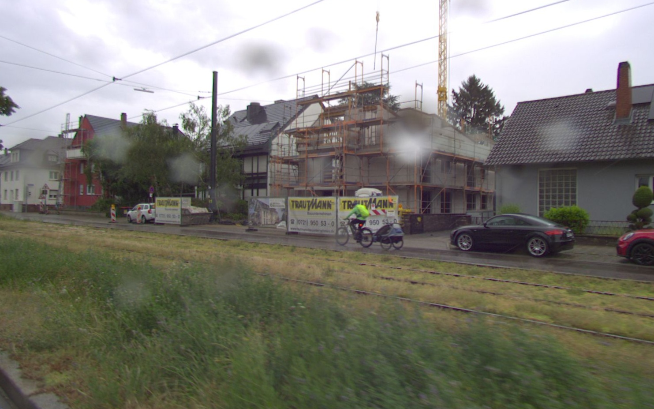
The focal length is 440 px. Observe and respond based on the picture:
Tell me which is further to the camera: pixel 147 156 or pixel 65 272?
pixel 147 156

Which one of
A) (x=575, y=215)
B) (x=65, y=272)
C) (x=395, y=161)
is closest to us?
(x=65, y=272)

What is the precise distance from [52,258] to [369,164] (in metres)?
23.2

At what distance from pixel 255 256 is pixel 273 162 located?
75.5ft

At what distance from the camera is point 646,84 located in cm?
2297

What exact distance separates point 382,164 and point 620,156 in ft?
45.9

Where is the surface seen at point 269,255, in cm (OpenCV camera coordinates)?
(-165, 143, 1277)

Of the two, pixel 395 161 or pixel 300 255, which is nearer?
pixel 300 255

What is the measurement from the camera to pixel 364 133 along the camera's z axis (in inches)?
1210

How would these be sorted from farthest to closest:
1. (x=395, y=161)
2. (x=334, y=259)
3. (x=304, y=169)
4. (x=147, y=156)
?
(x=147, y=156)
(x=304, y=169)
(x=395, y=161)
(x=334, y=259)

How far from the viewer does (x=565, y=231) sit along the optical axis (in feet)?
44.0

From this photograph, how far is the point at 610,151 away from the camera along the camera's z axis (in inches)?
787

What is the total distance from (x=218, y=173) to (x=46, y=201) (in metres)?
47.0

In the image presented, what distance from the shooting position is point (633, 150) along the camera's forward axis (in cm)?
1932

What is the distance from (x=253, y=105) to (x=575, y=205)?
32025mm

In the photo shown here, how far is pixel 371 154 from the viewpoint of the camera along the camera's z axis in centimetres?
2885

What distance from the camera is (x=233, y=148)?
3924 centimetres

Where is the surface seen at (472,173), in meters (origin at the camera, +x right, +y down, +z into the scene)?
(12.39, -2.53, 36.91)

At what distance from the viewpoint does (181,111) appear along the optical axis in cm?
3978

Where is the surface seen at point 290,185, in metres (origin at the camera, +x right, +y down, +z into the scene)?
(-2.64, -1.36, 31.95)

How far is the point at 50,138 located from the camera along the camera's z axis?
236ft

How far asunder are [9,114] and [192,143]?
67.3 feet

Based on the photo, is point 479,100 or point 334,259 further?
point 479,100
